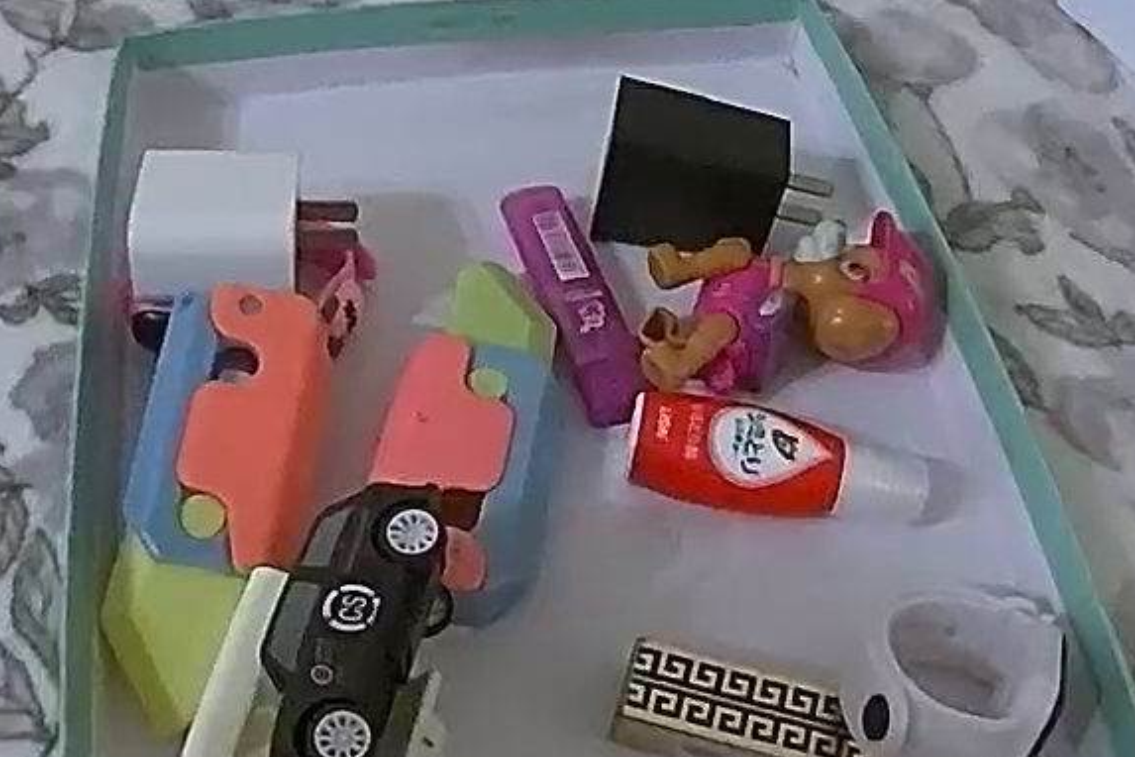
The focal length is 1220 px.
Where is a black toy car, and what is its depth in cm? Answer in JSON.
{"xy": [365, 601], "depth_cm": 22.4}
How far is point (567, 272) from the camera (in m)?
0.330
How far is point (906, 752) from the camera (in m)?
0.227
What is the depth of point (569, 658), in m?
0.276
